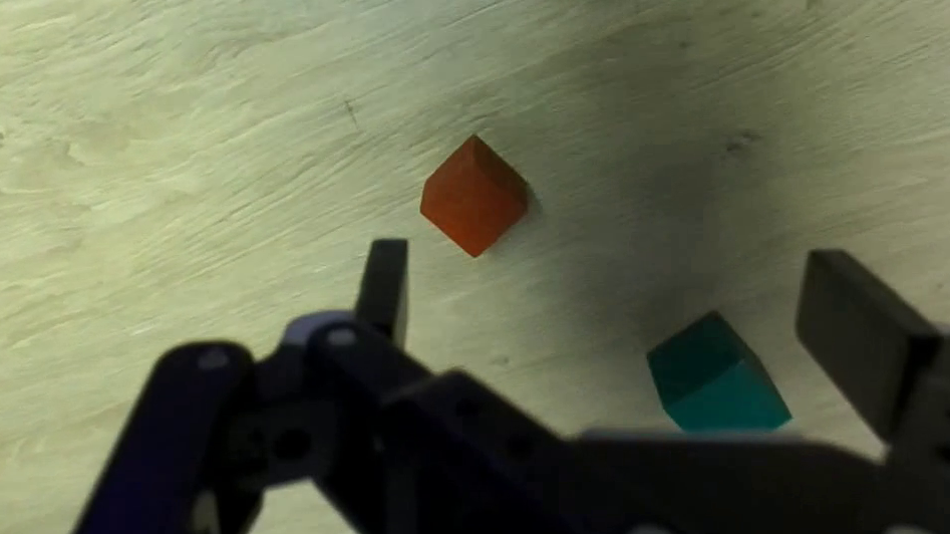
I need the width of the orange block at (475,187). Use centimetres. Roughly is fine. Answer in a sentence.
The span of the orange block at (475,187) from edge to edge is 5cm.

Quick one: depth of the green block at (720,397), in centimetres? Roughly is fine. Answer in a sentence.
The green block at (720,397) sits 39cm from the camera.

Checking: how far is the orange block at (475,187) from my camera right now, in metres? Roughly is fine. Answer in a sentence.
The camera is separated from the orange block at (475,187) by 0.36m.

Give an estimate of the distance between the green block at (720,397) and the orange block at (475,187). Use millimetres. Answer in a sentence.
As the crow flies, the green block at (720,397) to the orange block at (475,187) is 174mm.

